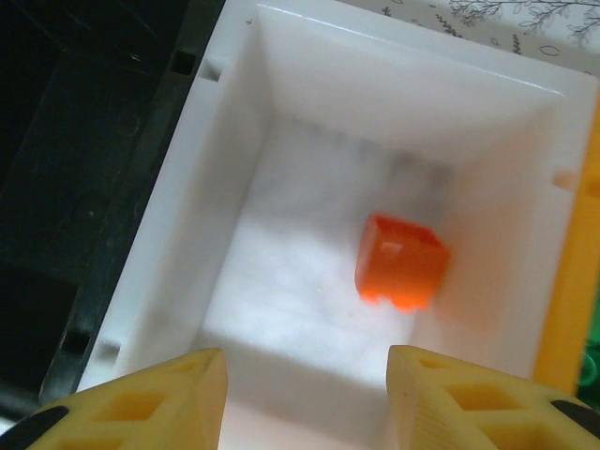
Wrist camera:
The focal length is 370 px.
Operator: i need the depth for point x=412, y=287
Robot: 156 mm
Operator: distance from camera to point x=345, y=428?
Robot: 172 mm
Operator: Does point x=569, y=189 or point x=272, y=164 sit farther from the camera?
Robot: point x=272, y=164
Operator: Could you check which is nearer to the camera, point x=92, y=359 or point x=328, y=315?
Robot: point x=92, y=359
Operator: What's the camera depth reading for point x=111, y=139?
Robot: 189 mm
Operator: Distance between point x=569, y=189 and point x=412, y=287 please
Robot: 69 mm
